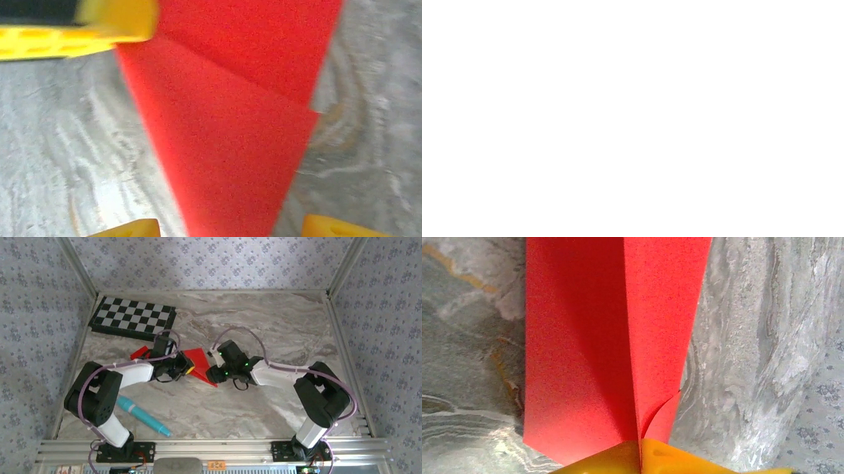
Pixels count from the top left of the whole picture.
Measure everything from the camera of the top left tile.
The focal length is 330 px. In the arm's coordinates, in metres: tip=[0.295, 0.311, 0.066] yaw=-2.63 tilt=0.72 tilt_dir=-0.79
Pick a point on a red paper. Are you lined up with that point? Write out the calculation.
Red paper: at (227, 142)
Spot straight below the gripper: (255, 219)
Gap right in the picture ≈ -0.010 m
Gap up in the picture ≈ 0.032 m
Picture right, in the arm's axes = (cos(yaw), sin(yaw)) = (cos(-2.63), sin(-2.63)) = (-0.872, -0.490)
Picture up, in the arm's axes = (-sin(yaw), cos(yaw)) = (0.490, -0.872)
Move = gap right × picture right + gap up × picture up = -0.010 × (-0.872, -0.490) + 0.032 × (0.490, -0.872) = (0.024, -0.023) m
Target = tip + move = (0.295, 0.311) + (0.024, -0.023) = (0.319, 0.288) m
Distance to move = √(0.024² + (-0.023)²) = 0.033 m
Lined up (within 0.02 m)? 0.033 ≥ 0.02, so no
